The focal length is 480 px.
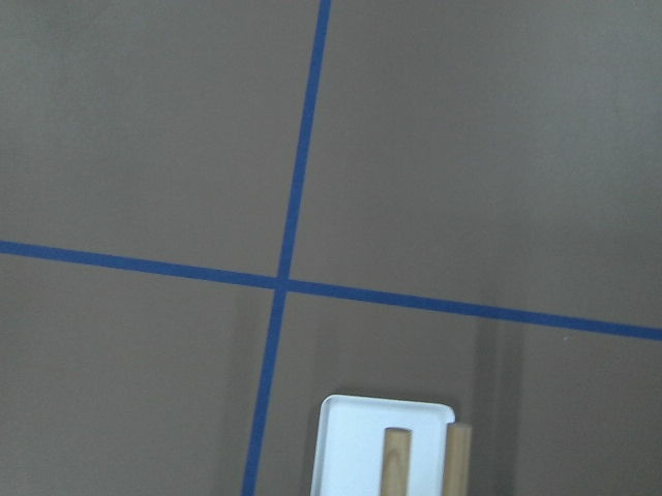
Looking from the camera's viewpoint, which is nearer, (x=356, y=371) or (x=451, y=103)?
(x=356, y=371)

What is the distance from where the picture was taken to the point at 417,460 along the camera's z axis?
379 mm

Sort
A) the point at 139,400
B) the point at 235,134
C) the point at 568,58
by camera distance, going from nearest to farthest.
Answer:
1. the point at 139,400
2. the point at 235,134
3. the point at 568,58

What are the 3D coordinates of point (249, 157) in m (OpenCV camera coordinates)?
(-0.070, -0.080, 0.412)

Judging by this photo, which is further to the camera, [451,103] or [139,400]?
[451,103]

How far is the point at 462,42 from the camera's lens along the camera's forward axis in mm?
445

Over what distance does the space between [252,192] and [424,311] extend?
0.18 metres

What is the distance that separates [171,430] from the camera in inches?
14.62

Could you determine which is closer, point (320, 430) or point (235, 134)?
point (320, 430)

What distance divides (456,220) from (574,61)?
19.6 cm

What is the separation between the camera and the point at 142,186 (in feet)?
1.32

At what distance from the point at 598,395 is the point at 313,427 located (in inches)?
9.36

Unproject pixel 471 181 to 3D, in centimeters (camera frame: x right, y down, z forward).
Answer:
(12.3, -6.1, 42.3)

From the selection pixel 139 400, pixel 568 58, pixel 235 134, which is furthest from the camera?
pixel 568 58

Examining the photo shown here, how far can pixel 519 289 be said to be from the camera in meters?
0.41

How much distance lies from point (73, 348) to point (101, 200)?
0.12m

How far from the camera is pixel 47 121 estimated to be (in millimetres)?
405

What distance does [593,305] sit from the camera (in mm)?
412

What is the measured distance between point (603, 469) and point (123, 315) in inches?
16.04

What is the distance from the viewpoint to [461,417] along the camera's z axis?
0.39 meters

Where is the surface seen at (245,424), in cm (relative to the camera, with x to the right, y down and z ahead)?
(-6.7, 13.6, 37.6)

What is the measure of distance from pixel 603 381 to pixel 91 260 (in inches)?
17.08

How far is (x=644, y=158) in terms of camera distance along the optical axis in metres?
0.44
